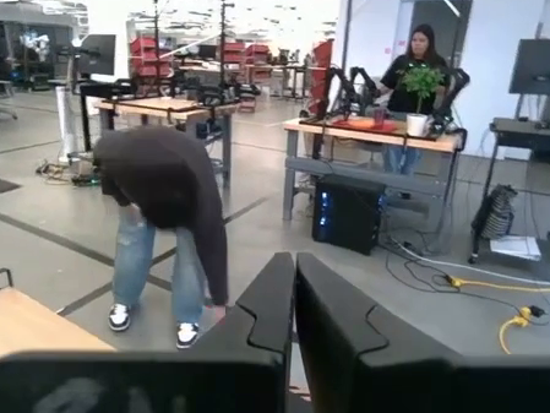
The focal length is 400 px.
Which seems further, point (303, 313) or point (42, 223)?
point (42, 223)

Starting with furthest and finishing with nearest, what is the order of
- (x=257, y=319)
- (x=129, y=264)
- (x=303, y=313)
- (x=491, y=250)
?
1. (x=491, y=250)
2. (x=129, y=264)
3. (x=303, y=313)
4. (x=257, y=319)

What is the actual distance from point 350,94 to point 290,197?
0.960m

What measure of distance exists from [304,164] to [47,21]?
155.01 inches

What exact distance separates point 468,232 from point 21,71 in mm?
5477

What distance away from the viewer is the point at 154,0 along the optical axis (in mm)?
3647

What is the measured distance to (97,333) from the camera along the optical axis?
1996 mm

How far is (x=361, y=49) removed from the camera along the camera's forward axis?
407.1 centimetres

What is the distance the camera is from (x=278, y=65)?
198.35 inches

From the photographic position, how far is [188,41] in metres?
4.130

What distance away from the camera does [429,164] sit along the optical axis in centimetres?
314.3

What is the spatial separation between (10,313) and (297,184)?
9.862 feet

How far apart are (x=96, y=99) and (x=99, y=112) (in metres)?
0.186

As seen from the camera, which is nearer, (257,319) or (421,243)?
(257,319)

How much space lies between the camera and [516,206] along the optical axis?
362.5cm

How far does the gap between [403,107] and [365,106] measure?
0.971 ft

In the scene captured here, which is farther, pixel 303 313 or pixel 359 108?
pixel 359 108

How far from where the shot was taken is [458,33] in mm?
3533

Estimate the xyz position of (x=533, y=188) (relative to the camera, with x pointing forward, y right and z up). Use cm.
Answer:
(403.0, 254.0, 18.3)

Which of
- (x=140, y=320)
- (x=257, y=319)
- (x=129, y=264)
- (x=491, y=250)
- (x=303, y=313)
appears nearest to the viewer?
(x=257, y=319)

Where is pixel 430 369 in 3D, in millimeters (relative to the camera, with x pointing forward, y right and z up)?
(42, 16, -17)

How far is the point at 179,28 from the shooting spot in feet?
13.367

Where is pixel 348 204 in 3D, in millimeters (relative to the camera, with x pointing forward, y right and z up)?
(2874, 519, 19)
